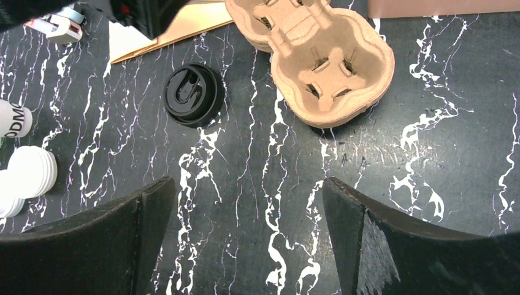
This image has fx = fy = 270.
the black lid width:
84 mm.
the black lid camera distance:
353 mm.
